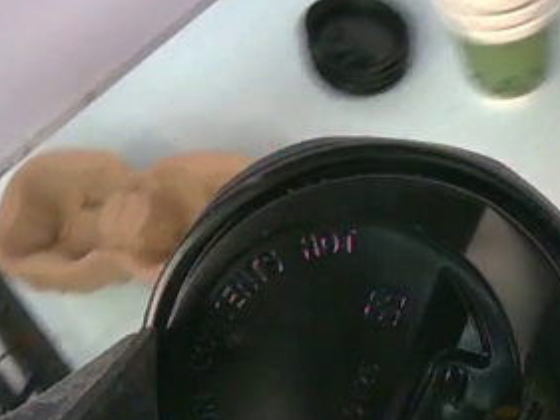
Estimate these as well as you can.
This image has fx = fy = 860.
Tell me if the point at (x=140, y=28) is beyond 2000 millimetres from the camera. Reply YES or NO. Answer: NO
What's the z-distance of the point at (x=553, y=391) from the camera? Roughly is fine. Say it as you would aloud. Answer: One hundred thirty-nine millimetres
Give me the depth of the point at (x=435, y=180). Roughly is fine. Say it as you would aloud. Answer: One hundred forty-five millimetres
In terms of distance from the camera, does the point at (x=303, y=68) exceed the point at (x=459, y=208)? Reply YES or NO. Answer: YES
What's the distance to the point at (x=190, y=24) from the camera position? Roughly is fine. Say it as you would aloud. Answer: Eight hundred twenty millimetres
the depth at the point at (x=54, y=48)? Roughly is fine. Say it as you would aloud. Answer: Eight hundred thirty millimetres
In the actual world, the point at (x=303, y=68) is how far from the point at (x=190, y=24)? Roughly is fine. Say it as you would aloud. Answer: One hundred thirty millimetres
